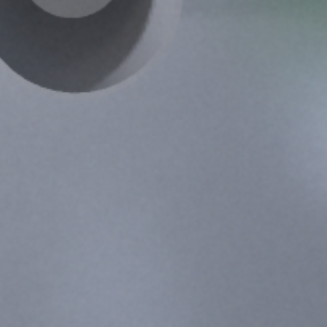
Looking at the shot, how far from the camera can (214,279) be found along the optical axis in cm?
45.4

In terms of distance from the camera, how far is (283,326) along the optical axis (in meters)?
0.48

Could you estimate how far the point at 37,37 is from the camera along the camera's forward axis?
1.058 feet

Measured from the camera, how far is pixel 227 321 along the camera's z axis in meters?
0.47

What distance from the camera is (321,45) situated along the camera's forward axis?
0.39 m

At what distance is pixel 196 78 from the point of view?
0.39 meters

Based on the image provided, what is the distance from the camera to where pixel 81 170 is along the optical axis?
1.328ft
